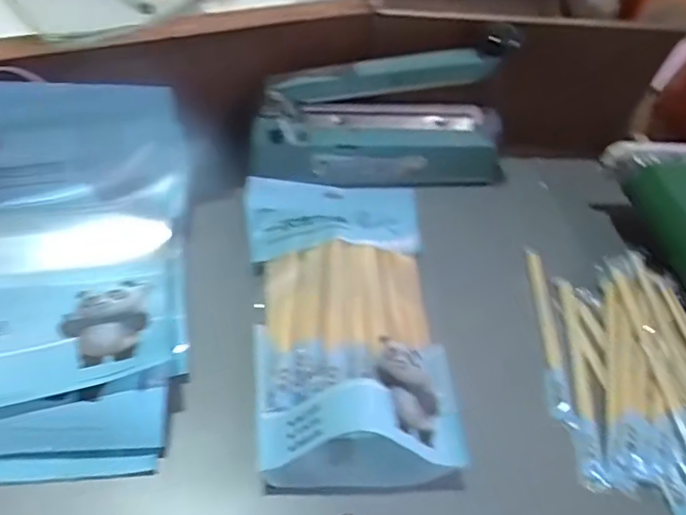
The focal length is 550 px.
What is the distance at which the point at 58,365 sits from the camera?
1.390 feet

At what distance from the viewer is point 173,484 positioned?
536 mm

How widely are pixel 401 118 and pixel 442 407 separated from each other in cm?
34.1

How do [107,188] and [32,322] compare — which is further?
[107,188]

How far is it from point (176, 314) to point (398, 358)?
0.202m

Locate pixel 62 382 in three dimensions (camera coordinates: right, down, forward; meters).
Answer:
(-0.219, 0.097, 0.419)

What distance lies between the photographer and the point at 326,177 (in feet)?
2.112

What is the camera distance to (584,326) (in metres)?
0.564

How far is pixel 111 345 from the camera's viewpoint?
1.444 feet

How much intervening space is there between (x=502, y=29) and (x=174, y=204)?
386mm

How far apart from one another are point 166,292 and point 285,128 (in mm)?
237

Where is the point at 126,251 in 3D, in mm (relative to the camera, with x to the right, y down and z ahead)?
(-213, -6, 531)

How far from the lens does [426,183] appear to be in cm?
66.2

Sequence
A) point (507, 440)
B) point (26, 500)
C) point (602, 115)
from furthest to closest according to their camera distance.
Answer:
1. point (602, 115)
2. point (507, 440)
3. point (26, 500)

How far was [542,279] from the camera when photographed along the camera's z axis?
0.596 metres

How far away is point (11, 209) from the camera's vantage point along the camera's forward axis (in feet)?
1.714

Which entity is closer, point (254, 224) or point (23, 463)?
point (23, 463)

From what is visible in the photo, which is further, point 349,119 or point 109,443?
point 349,119

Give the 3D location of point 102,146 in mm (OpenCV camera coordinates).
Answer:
(-258, -119, 576)

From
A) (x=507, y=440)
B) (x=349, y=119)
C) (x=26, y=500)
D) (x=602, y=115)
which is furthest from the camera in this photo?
(x=602, y=115)

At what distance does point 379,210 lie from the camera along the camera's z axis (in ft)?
2.084

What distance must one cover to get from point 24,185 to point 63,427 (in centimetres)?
25.7
